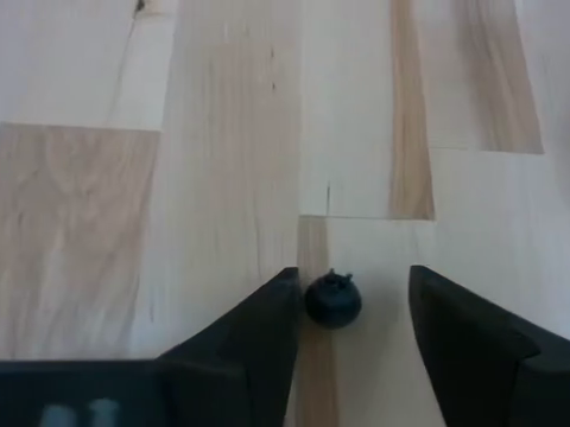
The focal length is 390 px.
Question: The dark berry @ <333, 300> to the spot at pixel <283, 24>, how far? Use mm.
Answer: 99 millimeters

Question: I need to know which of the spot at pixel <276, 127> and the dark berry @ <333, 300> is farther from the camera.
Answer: the spot at pixel <276, 127>

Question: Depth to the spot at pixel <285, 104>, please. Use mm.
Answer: 128 millimeters

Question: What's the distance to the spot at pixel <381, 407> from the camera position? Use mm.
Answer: 101 millimeters

